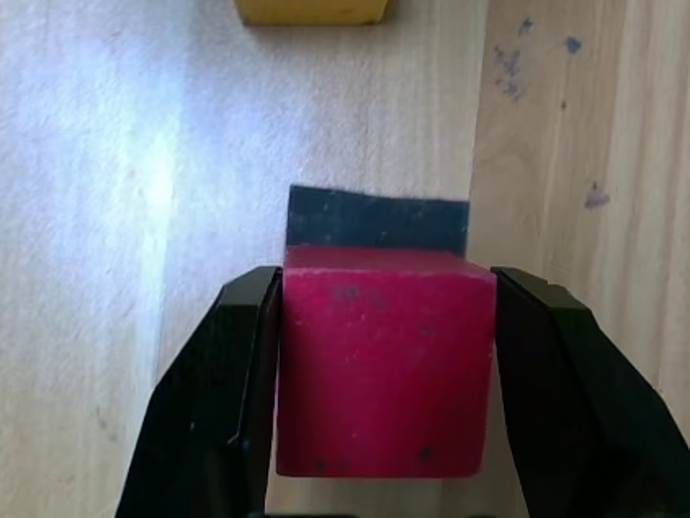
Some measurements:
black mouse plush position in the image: Not found
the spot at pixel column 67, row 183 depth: 7.1 inches
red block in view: True
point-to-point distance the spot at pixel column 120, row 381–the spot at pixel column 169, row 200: 2.1 inches
